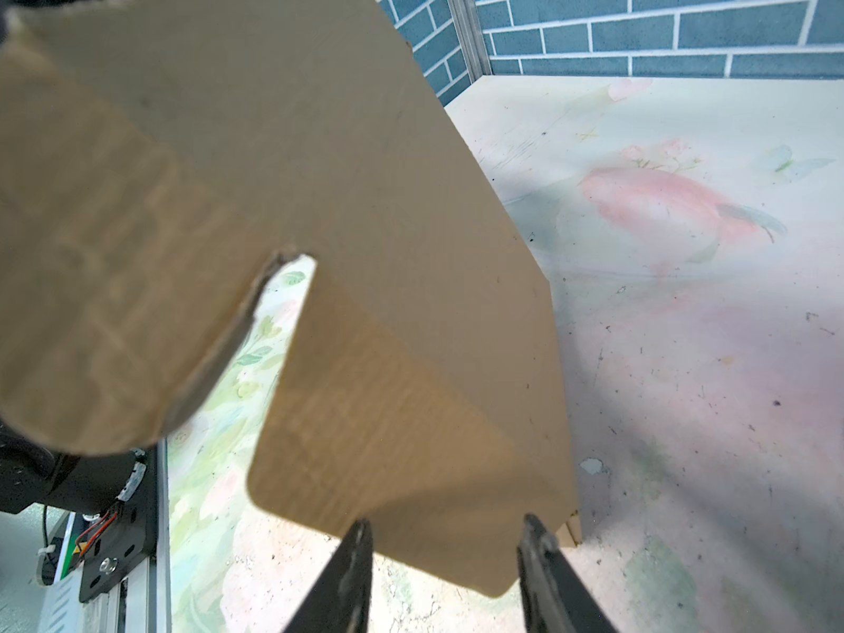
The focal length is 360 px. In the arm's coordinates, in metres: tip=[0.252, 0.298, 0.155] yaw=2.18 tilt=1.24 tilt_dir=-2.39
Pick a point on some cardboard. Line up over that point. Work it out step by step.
Cardboard: pixel (147, 161)
Spot straight below the gripper: (538, 608)
Offset right in the image ≈ -0.006 m
Offset up in the image ≈ 0.025 m
Image right, in the arm's axes = (cos(yaw), sin(yaw)) = (cos(2.18), sin(2.18)) = (-0.572, 0.820)
Image up, in the arm's axes = (-sin(yaw), cos(yaw)) = (-0.820, -0.572)
Move = offset right · image right + offset up · image up = -0.006 · (-0.572, 0.820) + 0.025 · (-0.820, -0.572) = (-0.017, -0.019) m
Goal = tip + move = (0.252, 0.298) + (-0.017, -0.019) = (0.235, 0.279) m
Distance to move = √((-0.017)² + (-0.019)²) = 0.025 m
Lined up to begin with (within 0.02 m)? 0.025 ≥ 0.02, so no
